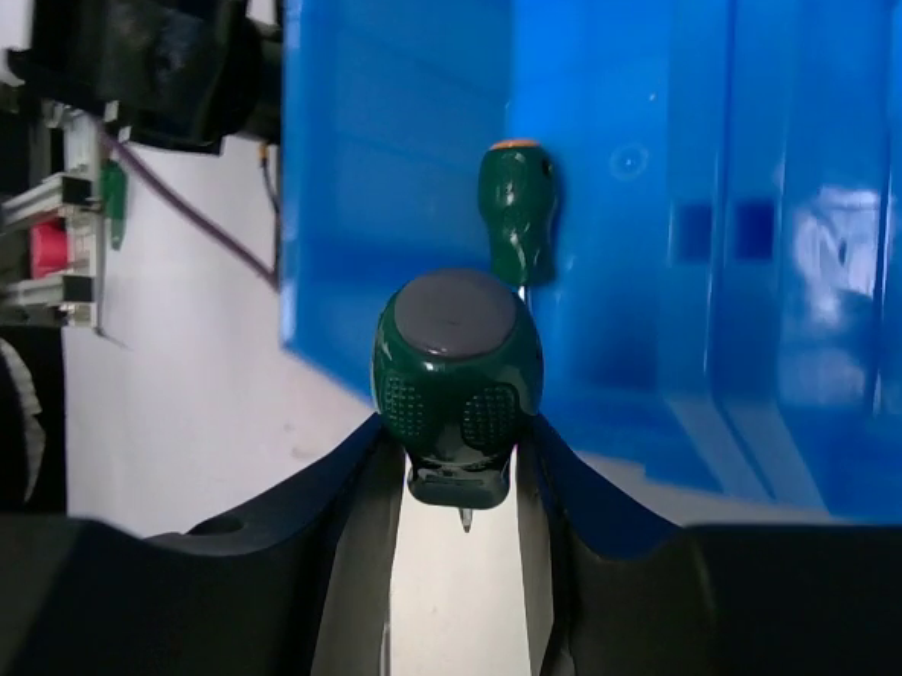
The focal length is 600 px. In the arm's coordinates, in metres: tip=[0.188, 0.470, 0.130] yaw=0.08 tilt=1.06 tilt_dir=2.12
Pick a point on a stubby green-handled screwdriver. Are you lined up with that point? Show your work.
Stubby green-handled screwdriver: pixel (457, 357)
Going straight down, the gripper lands at: (636, 395)
Gap right in the picture: about 0.028 m (measured parallel to the ground, though from here the point appears left of the landing spot)
Gap up in the picture: about 0.015 m
Picture right, in the arm's axes = (cos(yaw), sin(yaw)) = (cos(0.08), sin(0.08)) = (0.997, 0.080)
Picture up, in the arm's axes = (-sin(yaw), cos(yaw)) = (-0.080, 0.997)
Move = gap right * picture right + gap up * picture up = 0.028 * (0.997, 0.080) + 0.015 * (-0.080, 0.997) = (0.027, 0.017) m
Goal = tip + move = (0.188, 0.470) + (0.027, 0.017) = (0.215, 0.487) m
Distance to move = sqrt(0.027^2 + 0.017^2) = 0.032 m
Lined up (within 0.02 m)? 0.032 >= 0.02, so no
